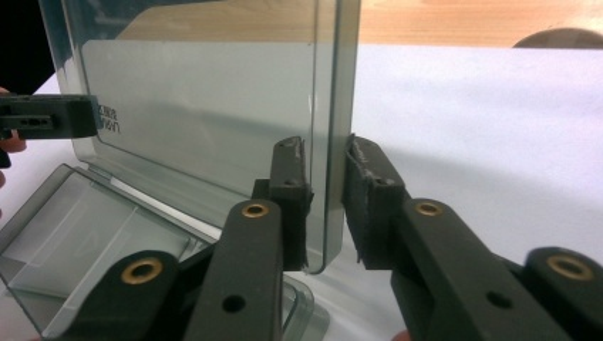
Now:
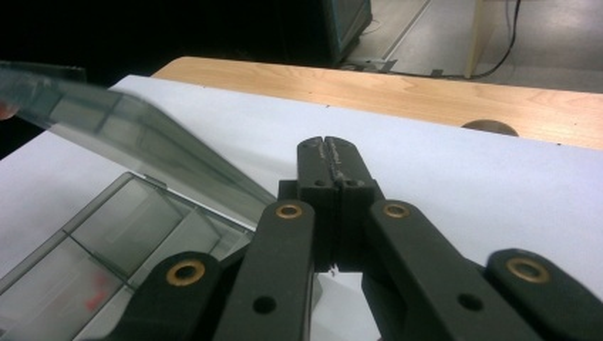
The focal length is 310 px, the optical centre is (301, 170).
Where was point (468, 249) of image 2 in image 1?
hidden
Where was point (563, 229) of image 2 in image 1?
out of view
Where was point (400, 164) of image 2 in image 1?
[417, 120]
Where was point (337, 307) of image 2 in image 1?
out of view
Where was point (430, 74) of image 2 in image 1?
out of view
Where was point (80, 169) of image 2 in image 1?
[31, 167]
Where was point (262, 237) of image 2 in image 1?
on the gripper
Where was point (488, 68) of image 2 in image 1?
out of view
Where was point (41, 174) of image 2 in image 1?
out of view
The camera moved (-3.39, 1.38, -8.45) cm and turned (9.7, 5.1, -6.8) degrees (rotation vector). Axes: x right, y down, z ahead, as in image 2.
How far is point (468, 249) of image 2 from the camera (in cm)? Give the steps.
In image 1: hidden, so can't triangulate
Estimated depth ≈ 19.5 cm
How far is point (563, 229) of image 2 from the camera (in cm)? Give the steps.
In image 1: out of view, so can't triangulate
Estimated depth ≈ 18.9 cm
